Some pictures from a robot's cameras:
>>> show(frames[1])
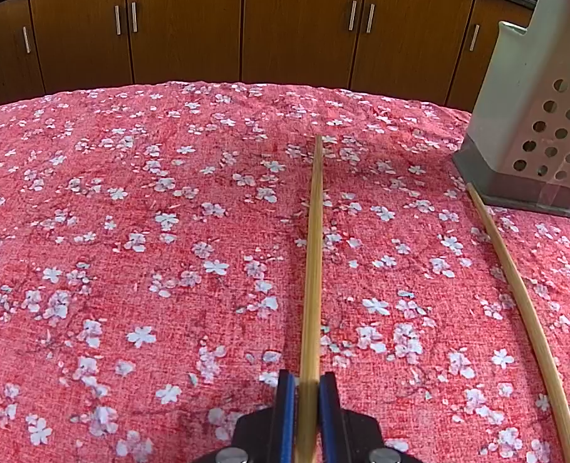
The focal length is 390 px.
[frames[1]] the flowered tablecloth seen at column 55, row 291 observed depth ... 14.7 centimeters
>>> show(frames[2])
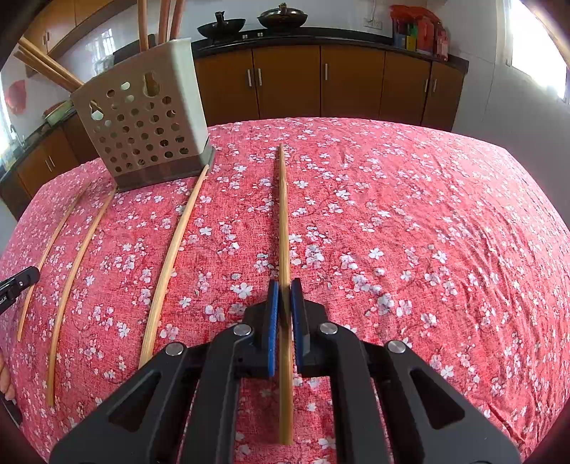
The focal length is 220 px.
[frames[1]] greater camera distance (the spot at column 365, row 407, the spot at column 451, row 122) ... The spot at column 451, row 122
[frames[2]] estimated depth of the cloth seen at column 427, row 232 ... 15.3 centimeters
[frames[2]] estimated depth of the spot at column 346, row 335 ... 7.3 centimeters
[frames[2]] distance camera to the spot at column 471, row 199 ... 18.0 centimeters
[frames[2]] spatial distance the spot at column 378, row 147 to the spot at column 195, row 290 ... 25.3 centimeters
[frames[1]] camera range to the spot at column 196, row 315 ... 14.4 centimeters
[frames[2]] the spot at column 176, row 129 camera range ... 17.4 centimeters
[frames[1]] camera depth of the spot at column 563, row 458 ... 10.1 centimeters
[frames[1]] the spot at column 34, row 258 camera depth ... 16.1 centimeters
